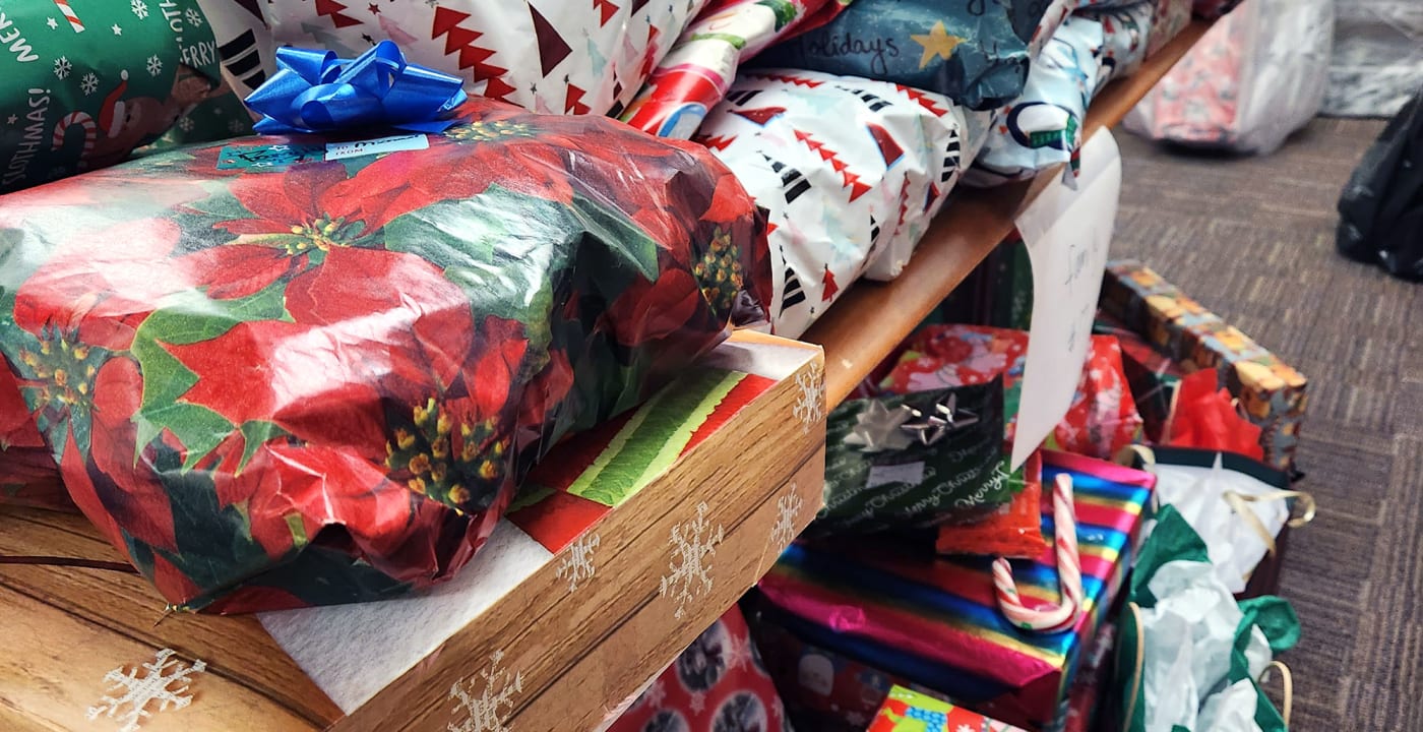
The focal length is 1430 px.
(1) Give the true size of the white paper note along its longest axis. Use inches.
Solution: 11.1
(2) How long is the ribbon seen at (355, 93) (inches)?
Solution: 3.8
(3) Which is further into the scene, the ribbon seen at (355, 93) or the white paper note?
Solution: white paper note
